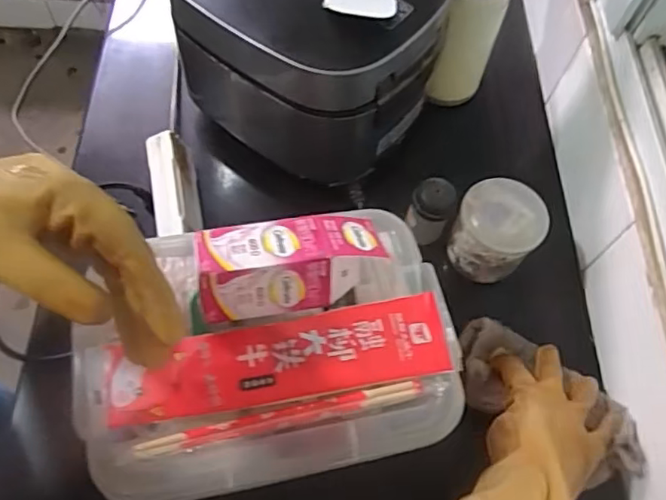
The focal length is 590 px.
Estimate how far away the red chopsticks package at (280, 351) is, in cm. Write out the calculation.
Endpoints: (107, 390), (444, 332)
Real span ≈ 24.1 cm
Span in pixels = √((444 − 107)² + (390 − 332)²) = 342 px
Distance from the camera = focal length × real span / span in pixels = 590 × 24.1 / 342 = 41.6 cm
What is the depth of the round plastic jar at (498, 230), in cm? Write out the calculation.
Endpoints: (498, 177), (498, 281)
Real span ≈ 11.5 cm
Span in pixels = 281 − 177 = 104 px
Distance from the camera = focal length × real span / span in pixels = 590 × 11.5 / 104 = 65.2 cm
